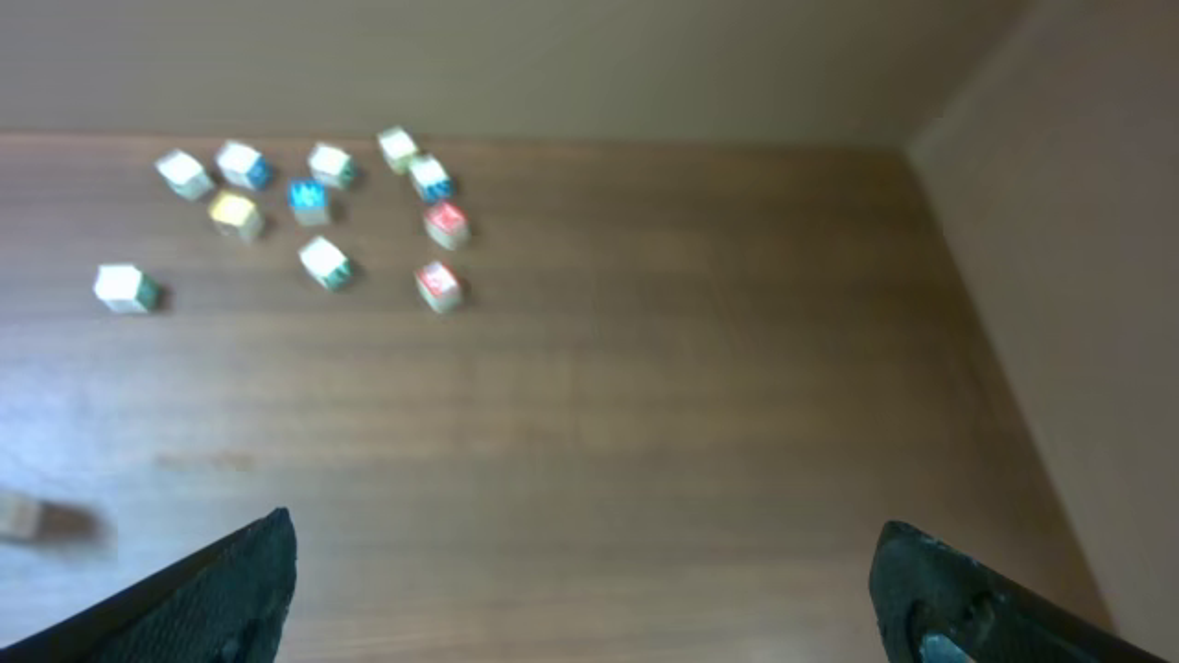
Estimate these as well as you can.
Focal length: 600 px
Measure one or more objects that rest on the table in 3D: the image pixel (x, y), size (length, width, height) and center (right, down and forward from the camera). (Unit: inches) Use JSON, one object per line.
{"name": "small white box", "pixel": [122, 288], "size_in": [1.8, 1.5, 1.2], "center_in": [-17.2, -1.5, 22.0]}
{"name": "small white box", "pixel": [323, 260], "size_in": [2.6, 1.4, 1.2], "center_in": [-10.8, -2.8, 23.7]}
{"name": "small red white box", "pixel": [437, 282], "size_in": [1.6, 1.4, 1.3], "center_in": [-6.0, -1.7, 23.8]}
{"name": "small blue white box", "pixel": [308, 199], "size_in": [1.6, 1.4, 1.3], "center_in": [-11.5, -5.3, 24.8]}
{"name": "small red white box", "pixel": [446, 223], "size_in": [1.7, 1.3, 1.3], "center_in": [-6.0, -4.4, 25.2]}
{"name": "small white box", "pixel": [428, 175], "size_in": [2.6, 1.3, 1.3], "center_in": [-7.3, -6.8, 26.3]}

